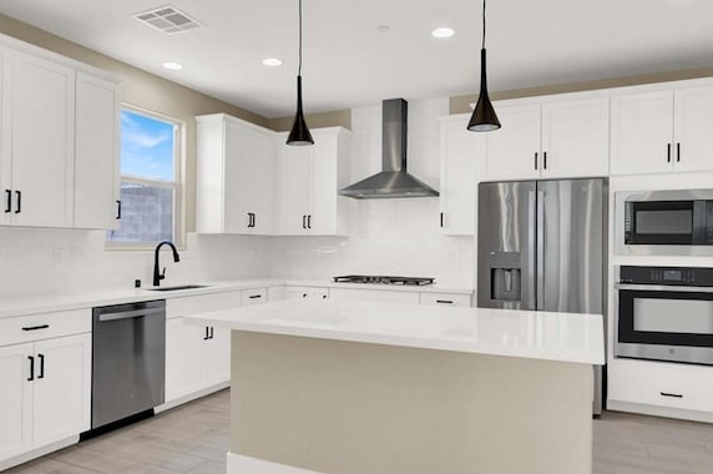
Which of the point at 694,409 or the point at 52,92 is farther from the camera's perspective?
the point at 694,409

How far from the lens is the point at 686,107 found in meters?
4.12

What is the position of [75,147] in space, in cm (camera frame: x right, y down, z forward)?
(-186, -59, 356)

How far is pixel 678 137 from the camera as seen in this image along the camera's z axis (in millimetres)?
4128

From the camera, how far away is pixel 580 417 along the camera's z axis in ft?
7.46

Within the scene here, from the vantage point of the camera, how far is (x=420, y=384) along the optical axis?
2572mm

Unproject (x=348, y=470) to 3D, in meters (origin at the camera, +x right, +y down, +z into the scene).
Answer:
(-0.04, 1.16, 2.68)

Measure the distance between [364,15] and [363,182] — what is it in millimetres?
2105

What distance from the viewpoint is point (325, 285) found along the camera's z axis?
206 inches

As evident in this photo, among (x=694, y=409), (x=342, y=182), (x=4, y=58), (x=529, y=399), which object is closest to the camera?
(x=529, y=399)

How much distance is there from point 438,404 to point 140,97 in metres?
3.51

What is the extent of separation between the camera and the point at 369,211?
5828 mm

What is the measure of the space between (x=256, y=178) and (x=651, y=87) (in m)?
3.51

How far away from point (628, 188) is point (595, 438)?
188cm

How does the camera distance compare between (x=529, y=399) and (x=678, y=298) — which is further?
(x=678, y=298)

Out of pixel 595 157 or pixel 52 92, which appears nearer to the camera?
pixel 52 92

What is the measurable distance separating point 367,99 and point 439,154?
35.8 inches

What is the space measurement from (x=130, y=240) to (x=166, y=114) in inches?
46.0

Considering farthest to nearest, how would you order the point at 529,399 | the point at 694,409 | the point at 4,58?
the point at 694,409 → the point at 4,58 → the point at 529,399

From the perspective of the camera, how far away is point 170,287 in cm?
455

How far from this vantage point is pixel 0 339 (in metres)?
2.87

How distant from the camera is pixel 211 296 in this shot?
448cm

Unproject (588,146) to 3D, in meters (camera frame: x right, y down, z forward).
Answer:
(1.83, -0.71, 4.37)
